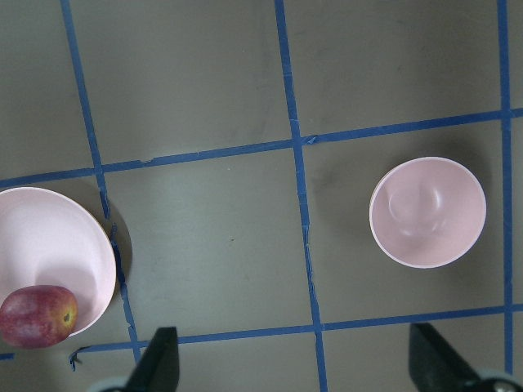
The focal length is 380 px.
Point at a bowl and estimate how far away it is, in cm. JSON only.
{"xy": [427, 211], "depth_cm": 43.9}
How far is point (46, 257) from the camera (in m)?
0.480
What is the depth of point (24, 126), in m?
0.452
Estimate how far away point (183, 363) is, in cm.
50.4
